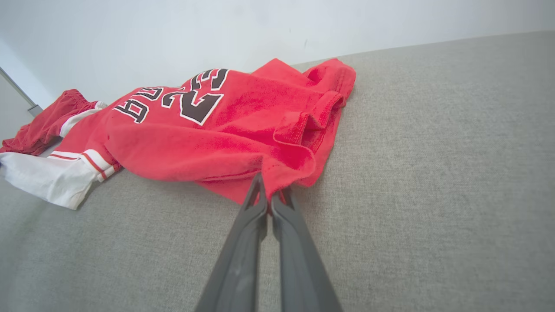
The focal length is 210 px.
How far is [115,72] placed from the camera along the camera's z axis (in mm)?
734

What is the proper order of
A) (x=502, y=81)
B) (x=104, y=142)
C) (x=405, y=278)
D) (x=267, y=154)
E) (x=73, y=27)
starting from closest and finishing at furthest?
(x=405, y=278), (x=267, y=154), (x=502, y=81), (x=104, y=142), (x=73, y=27)

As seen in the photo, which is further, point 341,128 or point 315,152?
point 341,128

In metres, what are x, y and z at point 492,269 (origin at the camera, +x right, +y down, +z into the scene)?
(0.117, 0.053, 0.111)

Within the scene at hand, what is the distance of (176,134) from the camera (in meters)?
0.207

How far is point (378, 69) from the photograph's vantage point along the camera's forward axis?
0.287 metres

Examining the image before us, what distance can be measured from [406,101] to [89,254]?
1.127 feet

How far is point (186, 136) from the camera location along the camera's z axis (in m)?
0.203

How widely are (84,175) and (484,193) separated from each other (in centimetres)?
37.9

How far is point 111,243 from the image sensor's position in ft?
0.629

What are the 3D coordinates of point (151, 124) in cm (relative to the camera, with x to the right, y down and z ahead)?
(-13.5, -5.1, 22.1)

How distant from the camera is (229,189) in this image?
18.7cm

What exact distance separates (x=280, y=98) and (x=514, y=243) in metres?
0.203

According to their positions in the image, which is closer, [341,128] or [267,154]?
[267,154]

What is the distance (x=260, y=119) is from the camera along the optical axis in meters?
0.205

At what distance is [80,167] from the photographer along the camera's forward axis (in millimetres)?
244

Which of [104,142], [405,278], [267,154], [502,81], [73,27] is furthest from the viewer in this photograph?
[73,27]

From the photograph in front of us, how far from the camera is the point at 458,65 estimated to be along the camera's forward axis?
9.87 inches

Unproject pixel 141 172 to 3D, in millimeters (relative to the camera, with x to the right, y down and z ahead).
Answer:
(-143, -1, 218)

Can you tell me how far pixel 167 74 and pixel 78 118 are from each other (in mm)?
403

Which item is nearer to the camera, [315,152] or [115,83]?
[315,152]

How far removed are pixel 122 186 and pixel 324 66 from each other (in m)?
0.267

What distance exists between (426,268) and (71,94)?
631 mm
